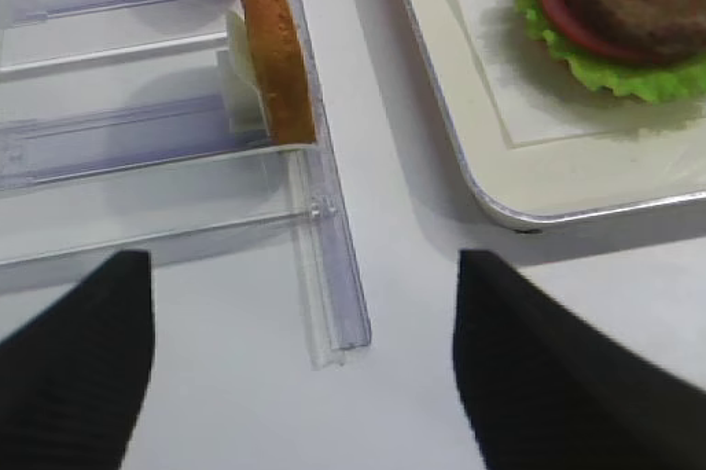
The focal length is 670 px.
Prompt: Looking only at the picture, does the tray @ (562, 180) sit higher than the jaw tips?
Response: yes

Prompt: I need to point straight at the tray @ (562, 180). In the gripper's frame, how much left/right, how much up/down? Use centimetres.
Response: right 12.0 cm; down 5.9 cm

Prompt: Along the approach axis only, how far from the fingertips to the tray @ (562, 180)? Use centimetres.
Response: approx. 17.8 cm

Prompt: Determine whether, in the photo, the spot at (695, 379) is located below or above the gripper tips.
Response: below

